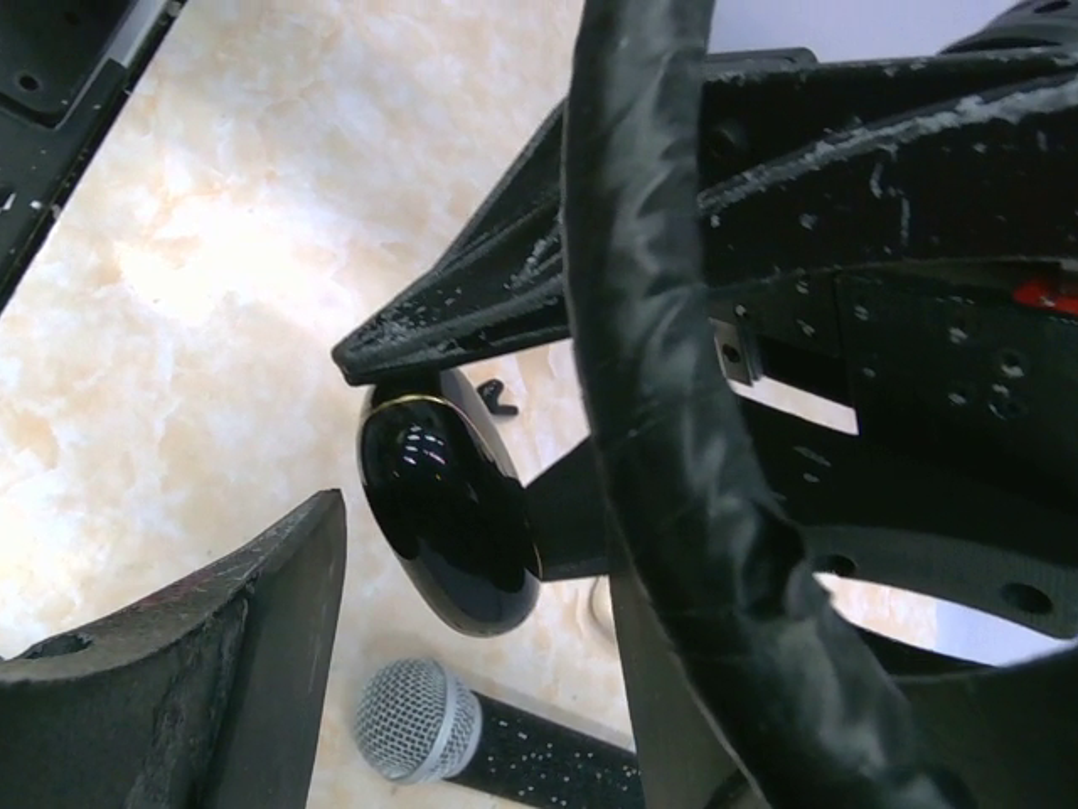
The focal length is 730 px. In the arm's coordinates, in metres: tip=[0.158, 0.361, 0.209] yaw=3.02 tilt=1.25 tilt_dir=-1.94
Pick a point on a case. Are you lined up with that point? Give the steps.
Case: pixel (447, 523)
Going straight down, the gripper lands at: (203, 571)
Error right in the image ~ -0.011 m, ignoring height (the point only appears right of the landing spot because of the viewpoint)
Error up in the image ~ -0.004 m
Image right, in the arm's axes = (cos(yaw), sin(yaw)) = (cos(3.02), sin(3.02)) = (-0.993, 0.121)
Image up, in the arm's axes = (-sin(yaw), cos(yaw)) = (-0.121, -0.993)
Move = error right * image right + error up * image up = -0.011 * (-0.993, 0.121) + (-0.004) * (-0.121, -0.993) = (0.011, 0.003) m
Target = tip + move = (0.158, 0.361) + (0.011, 0.003) = (0.169, 0.364) m
Length of the move = sqrt(0.011**2 + 0.003**2) = 0.011 m
Lined up (within 0.02 m)? 0.011 < 0.02, so yes
